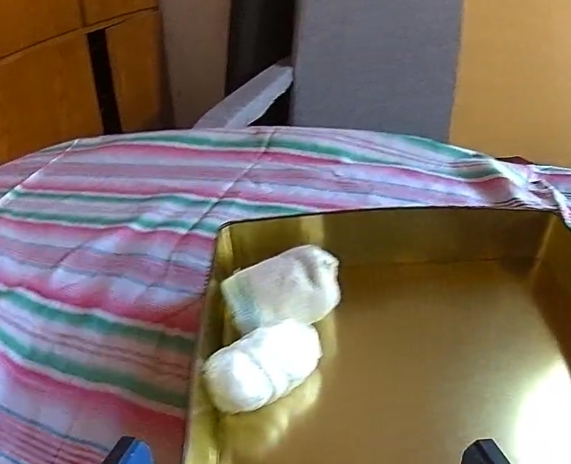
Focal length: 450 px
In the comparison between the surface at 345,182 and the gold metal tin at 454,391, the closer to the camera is the gold metal tin at 454,391.
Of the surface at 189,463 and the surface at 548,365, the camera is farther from the surface at 548,365.
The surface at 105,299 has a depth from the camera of 13.3 in.
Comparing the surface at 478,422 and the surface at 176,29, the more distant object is the surface at 176,29.
